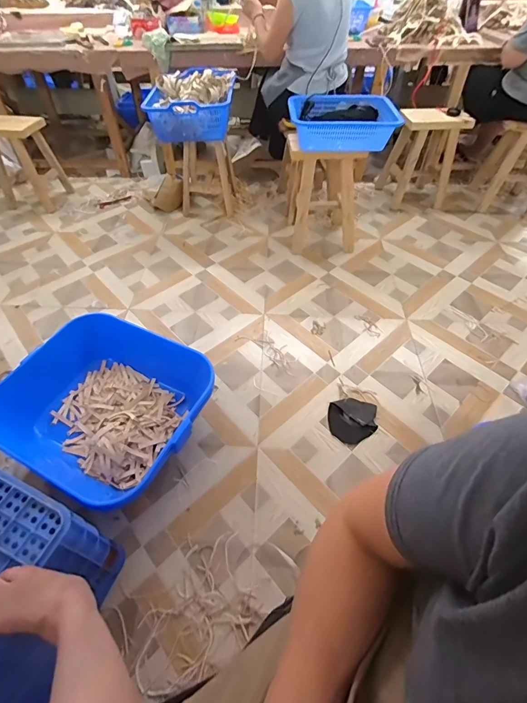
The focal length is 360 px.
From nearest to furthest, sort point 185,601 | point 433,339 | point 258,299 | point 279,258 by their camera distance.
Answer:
point 185,601, point 433,339, point 258,299, point 279,258

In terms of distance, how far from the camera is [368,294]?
64.55 inches

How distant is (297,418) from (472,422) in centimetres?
58.0

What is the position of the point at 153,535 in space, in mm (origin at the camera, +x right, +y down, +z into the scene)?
(-305, 504, 989)

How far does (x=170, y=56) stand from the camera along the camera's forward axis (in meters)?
1.783

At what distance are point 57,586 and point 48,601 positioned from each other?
2.9 cm

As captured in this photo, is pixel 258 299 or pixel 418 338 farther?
pixel 258 299

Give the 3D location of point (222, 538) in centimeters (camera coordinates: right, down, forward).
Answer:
(-11.3, 50.6, 98.6)

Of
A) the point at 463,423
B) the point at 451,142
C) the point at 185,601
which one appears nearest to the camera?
the point at 185,601

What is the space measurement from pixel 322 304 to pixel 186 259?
729mm

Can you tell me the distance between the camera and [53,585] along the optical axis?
2.028 ft

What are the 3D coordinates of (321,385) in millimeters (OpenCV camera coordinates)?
(208, 122, 1309)

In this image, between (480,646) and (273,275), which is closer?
(480,646)

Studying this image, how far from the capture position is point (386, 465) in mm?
1132

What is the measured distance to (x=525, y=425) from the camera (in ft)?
0.698

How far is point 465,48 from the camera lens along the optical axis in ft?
5.987

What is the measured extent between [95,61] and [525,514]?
8.393 ft

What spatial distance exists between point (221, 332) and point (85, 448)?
65.3 centimetres

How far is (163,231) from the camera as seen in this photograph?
6.381 ft

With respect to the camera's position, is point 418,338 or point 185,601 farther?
point 418,338

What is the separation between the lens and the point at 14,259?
1768 mm

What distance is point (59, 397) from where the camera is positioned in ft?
3.991

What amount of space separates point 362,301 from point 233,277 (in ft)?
1.974
